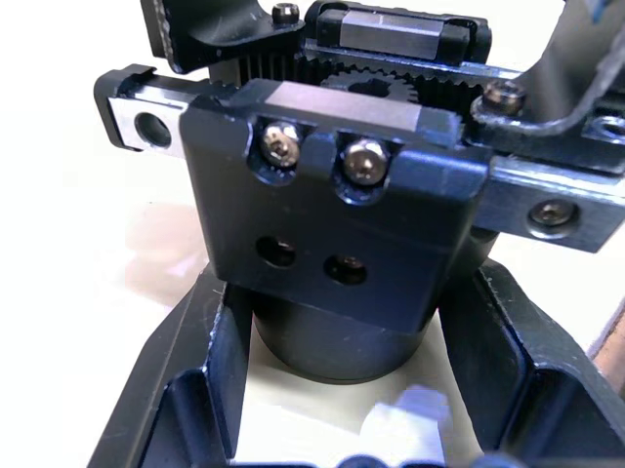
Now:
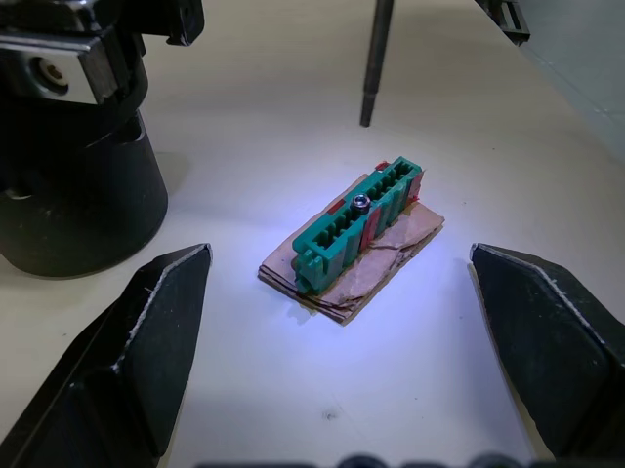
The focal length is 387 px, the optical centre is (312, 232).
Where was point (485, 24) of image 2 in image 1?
out of view
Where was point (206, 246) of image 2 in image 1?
hidden
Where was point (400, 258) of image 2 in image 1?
out of view
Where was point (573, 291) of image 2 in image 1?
on the gripper
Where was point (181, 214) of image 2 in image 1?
hidden
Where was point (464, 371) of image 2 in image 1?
out of view
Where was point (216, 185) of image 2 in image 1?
hidden
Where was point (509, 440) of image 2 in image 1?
out of view
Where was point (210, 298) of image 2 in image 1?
hidden
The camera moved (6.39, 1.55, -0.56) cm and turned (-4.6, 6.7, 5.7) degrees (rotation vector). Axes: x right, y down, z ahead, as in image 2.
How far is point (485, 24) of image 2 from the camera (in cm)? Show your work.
Match in image 1: out of view, so can't triangulate
Depth ≈ 21.6 cm
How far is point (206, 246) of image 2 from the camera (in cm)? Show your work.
Match in image 1: hidden, so can't triangulate
Depth ≈ 10.0 cm
